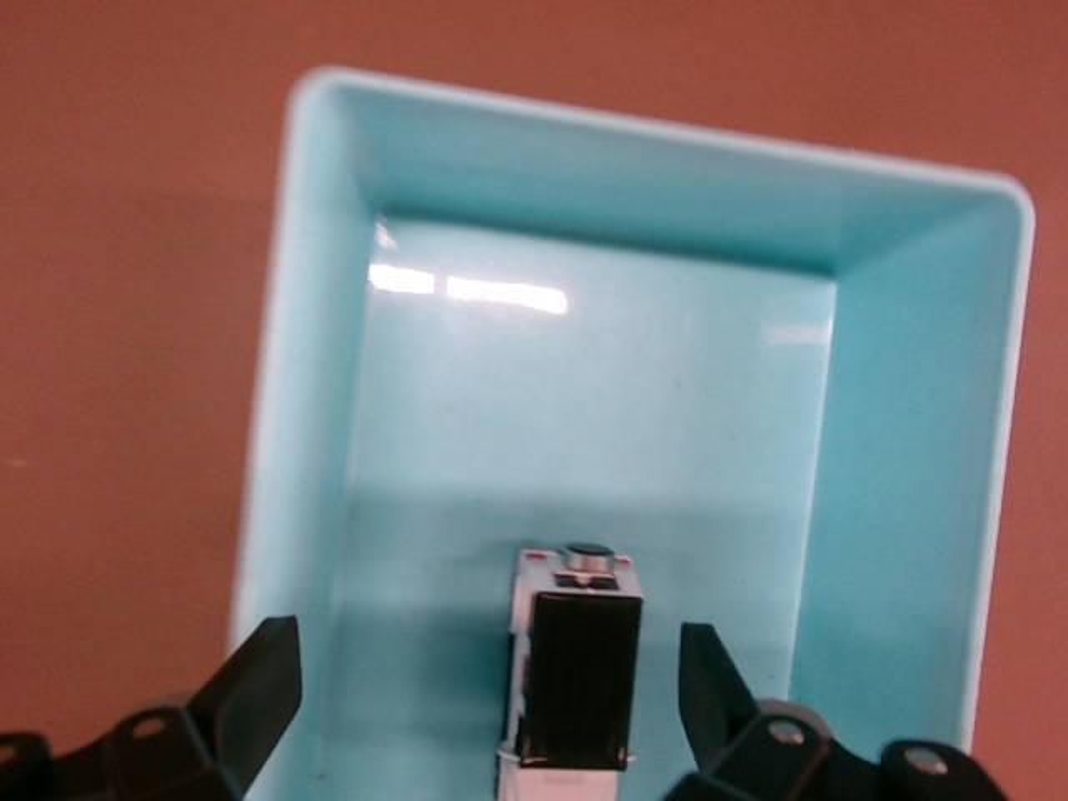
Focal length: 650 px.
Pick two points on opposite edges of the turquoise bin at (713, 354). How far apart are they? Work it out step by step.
Real size ≈ 24.1 cm
Edges: (253, 429), (997, 518)
Apparent size = √((997 - 253)² + (518 - 429)²) = 749 px
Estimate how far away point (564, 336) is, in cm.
29.7
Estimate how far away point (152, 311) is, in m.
0.28
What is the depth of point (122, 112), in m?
0.28
